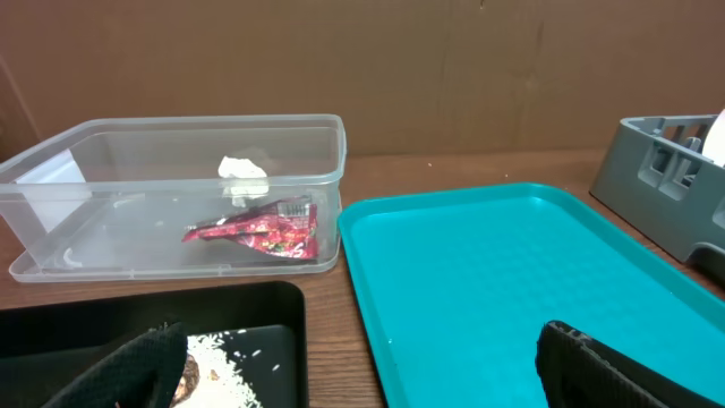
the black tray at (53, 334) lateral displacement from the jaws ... Left by 233 mm
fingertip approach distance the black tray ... 132 mm
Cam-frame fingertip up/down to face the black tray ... Down
